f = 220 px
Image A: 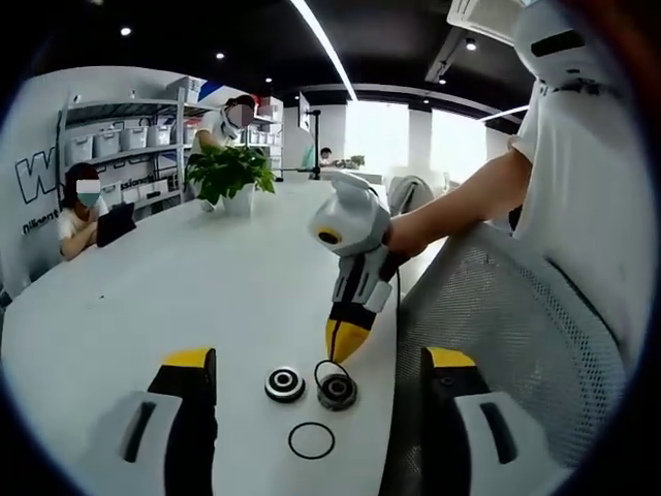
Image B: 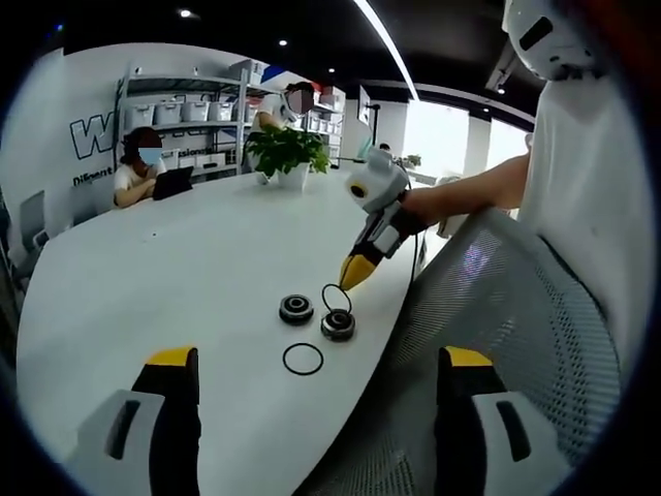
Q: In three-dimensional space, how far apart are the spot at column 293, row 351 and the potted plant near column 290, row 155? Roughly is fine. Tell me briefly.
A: Estimated: 32 inches.
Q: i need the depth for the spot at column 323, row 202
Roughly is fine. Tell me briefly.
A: Approximately 32 inches.
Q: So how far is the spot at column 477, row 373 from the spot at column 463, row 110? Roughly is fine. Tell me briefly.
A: They're about 249 inches apart.
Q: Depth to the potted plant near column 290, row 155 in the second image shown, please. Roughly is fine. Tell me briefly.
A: Estimated at 33 inches.
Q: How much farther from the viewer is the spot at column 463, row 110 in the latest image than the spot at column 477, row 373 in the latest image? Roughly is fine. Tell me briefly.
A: I'd say 151 inches.
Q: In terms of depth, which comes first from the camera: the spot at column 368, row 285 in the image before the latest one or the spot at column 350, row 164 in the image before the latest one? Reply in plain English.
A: The spot at column 368, row 285 in the image before the latest one, by the look of it.
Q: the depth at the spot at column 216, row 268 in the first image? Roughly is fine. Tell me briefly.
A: About 18 inches from the camera.
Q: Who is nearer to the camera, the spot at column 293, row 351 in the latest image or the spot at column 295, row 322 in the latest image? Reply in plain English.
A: Should be the spot at column 293, row 351 in the latest image.
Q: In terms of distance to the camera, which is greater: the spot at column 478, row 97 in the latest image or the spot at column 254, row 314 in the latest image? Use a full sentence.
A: That's the spot at column 478, row 97 in the latest image.
